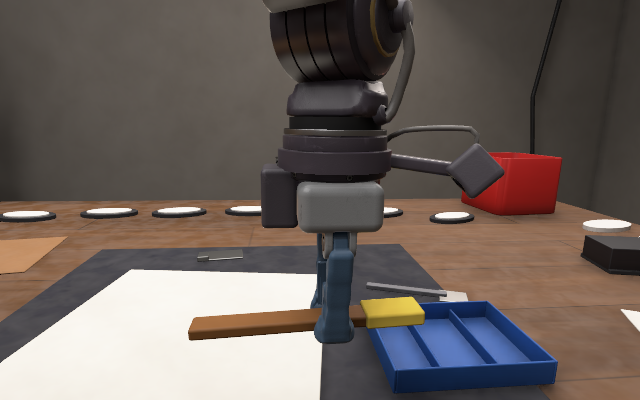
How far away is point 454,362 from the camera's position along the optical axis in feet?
1.417

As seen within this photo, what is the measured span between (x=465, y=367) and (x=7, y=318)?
602mm

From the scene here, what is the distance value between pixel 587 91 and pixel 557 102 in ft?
0.722

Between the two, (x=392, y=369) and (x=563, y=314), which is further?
(x=563, y=314)

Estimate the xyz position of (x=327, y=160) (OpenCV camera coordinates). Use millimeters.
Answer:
(4, -21, 197)

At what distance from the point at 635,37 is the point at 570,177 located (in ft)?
3.074

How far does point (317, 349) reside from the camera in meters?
0.449

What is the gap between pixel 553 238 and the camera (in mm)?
937

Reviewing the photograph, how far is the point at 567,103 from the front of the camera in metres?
2.517

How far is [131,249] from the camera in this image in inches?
31.53

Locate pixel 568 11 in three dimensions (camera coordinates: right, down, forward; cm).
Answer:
(160.0, -121.3, 239.1)

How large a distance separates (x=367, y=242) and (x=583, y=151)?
2.478 meters

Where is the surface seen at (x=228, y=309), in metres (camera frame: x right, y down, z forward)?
(-0.134, 0.160, 0.543)

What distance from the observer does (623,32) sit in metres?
2.423

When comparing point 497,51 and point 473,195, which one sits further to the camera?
point 497,51

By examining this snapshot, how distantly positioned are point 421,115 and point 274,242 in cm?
185.9

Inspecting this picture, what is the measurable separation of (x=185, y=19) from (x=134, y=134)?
750 mm

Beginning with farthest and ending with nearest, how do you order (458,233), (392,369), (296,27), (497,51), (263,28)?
(497,51)
(263,28)
(458,233)
(392,369)
(296,27)

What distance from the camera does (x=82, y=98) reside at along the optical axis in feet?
7.242

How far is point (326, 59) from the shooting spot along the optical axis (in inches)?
7.77

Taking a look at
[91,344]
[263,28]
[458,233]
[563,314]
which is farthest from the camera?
[263,28]

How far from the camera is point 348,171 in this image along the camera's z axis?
19.8 centimetres

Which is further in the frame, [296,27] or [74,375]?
[74,375]
